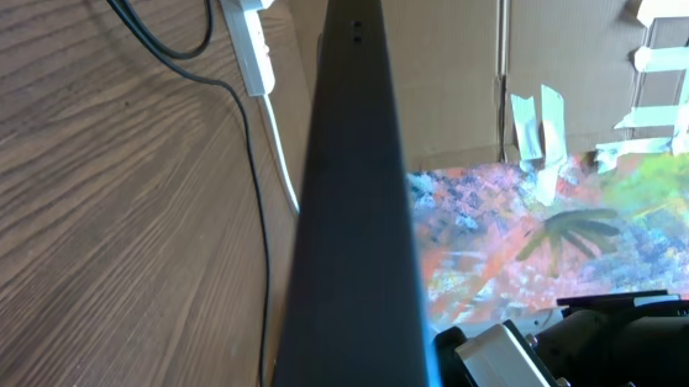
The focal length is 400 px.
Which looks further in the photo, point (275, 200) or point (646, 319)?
point (275, 200)

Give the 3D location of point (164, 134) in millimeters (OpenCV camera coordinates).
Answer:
(-139, -45, 315)

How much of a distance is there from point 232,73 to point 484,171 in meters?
0.744

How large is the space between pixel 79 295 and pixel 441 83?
2.704 feet

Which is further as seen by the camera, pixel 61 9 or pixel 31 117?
pixel 61 9

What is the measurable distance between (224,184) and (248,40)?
0.185m

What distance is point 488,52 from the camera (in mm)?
856

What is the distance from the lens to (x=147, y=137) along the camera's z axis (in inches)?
11.47

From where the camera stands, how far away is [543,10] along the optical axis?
80.8cm

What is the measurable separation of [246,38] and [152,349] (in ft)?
1.156

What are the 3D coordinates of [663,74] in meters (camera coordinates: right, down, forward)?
(0.728, -0.272, 0.868)

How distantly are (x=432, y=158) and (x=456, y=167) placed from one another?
0.220 feet

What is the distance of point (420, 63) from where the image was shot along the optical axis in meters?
0.873

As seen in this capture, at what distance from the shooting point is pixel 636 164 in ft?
3.250

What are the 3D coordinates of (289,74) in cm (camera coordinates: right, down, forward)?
(-10.0, -21.7, 73.1)

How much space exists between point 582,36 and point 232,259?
2.812ft

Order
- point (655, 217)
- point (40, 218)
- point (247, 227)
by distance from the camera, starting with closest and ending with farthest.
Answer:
point (40, 218) → point (247, 227) → point (655, 217)

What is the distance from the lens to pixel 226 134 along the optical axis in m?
0.429

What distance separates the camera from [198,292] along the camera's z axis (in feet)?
1.108

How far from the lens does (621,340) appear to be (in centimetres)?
20.7

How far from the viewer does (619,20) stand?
0.813m

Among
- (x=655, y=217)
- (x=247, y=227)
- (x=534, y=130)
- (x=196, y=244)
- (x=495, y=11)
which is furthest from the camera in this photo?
(x=655, y=217)
